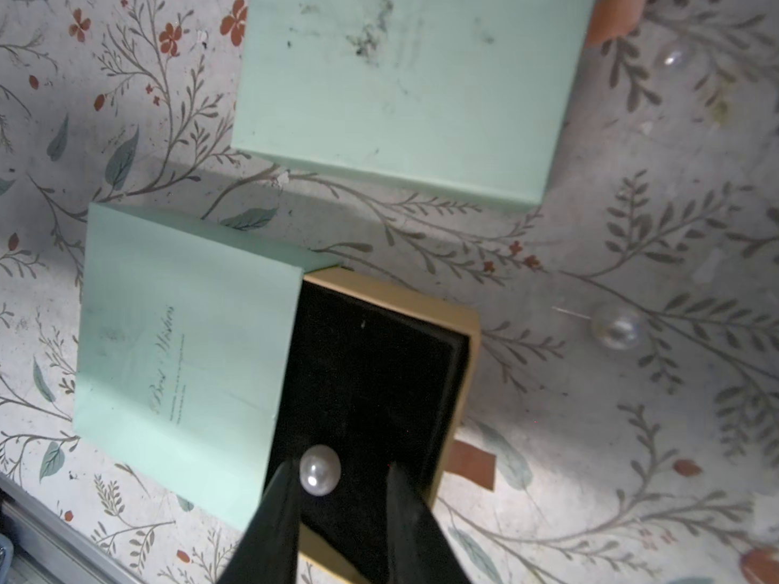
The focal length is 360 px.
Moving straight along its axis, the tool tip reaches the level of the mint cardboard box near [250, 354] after three centimetres.
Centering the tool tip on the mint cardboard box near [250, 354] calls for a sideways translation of three centimetres left.
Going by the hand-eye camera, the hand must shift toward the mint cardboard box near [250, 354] up.
